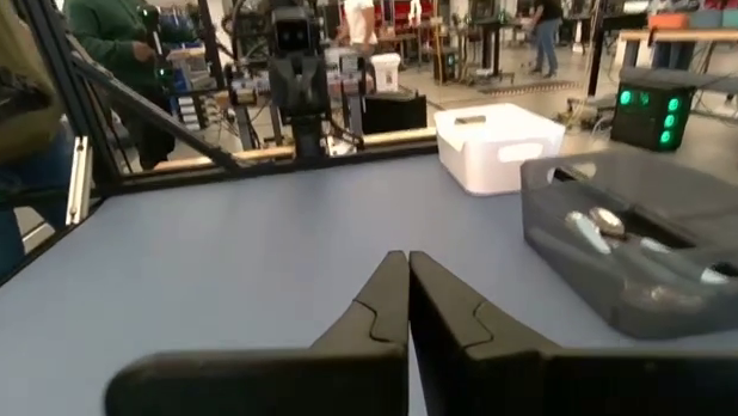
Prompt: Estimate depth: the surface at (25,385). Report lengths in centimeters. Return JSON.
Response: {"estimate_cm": 30.4}

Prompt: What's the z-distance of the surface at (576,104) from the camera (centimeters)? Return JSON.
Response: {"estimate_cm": 359.6}

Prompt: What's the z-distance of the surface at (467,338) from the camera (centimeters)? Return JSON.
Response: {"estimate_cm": 6.2}

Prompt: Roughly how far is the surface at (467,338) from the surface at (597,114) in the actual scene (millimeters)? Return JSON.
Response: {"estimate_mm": 4058}

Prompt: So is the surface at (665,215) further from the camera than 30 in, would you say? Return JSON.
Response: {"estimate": false}

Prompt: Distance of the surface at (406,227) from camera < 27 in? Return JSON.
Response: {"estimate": true}

